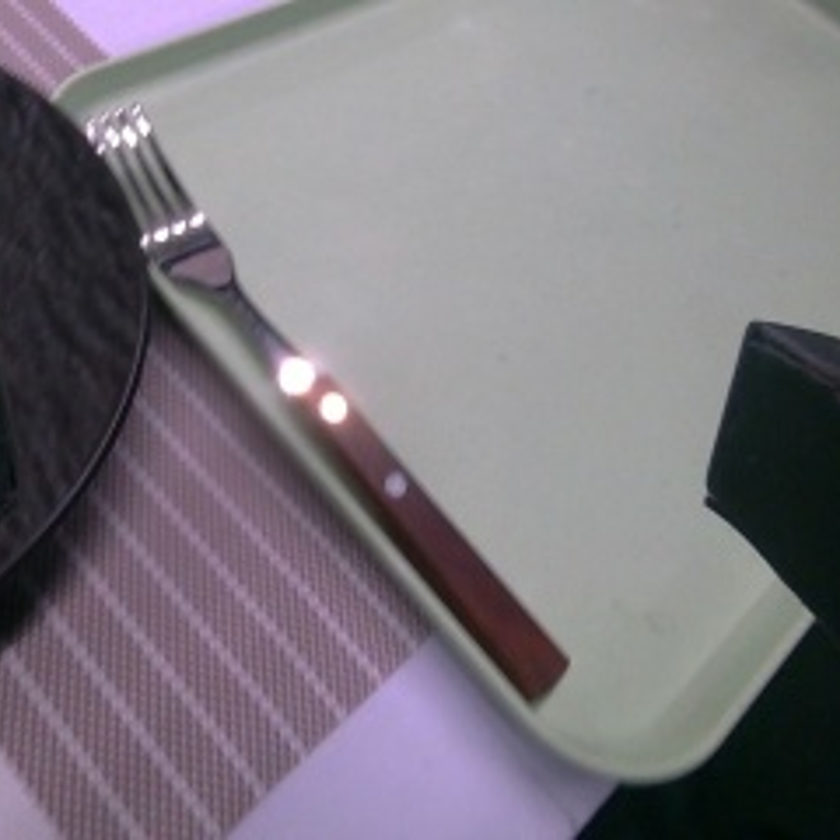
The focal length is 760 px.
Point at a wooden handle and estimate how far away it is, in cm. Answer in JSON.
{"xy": [530, 659], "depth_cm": 18.7}
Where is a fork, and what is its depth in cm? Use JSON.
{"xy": [183, 250], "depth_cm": 22.6}
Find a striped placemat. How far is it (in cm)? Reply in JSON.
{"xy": [204, 621], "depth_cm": 18.3}
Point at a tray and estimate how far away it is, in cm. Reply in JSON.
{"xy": [526, 187], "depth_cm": 27.1}
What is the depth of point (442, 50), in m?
0.299
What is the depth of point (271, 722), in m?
0.175
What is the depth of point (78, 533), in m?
0.188
